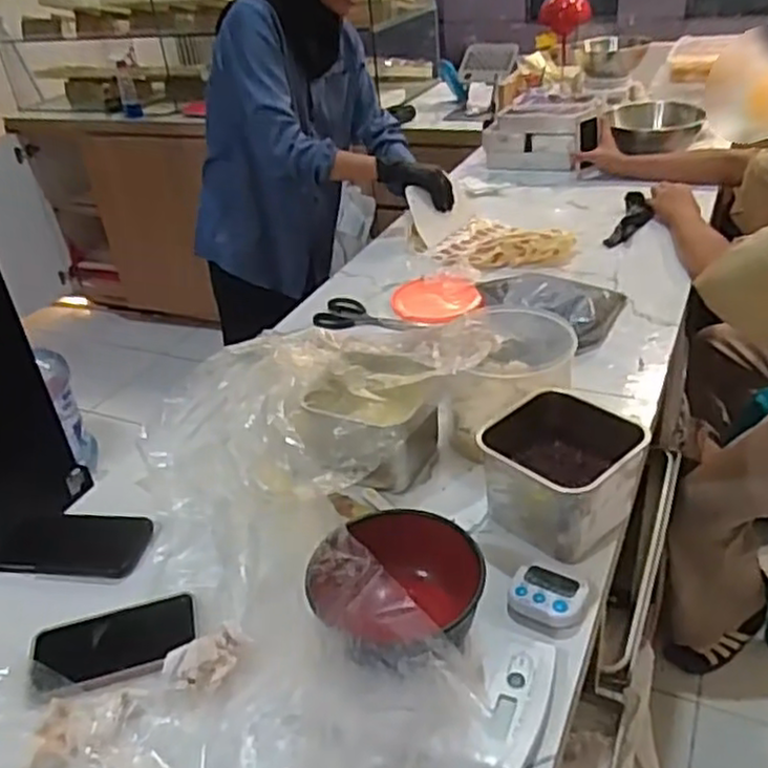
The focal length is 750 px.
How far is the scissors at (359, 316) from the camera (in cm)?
118.5
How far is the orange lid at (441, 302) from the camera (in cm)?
122.2
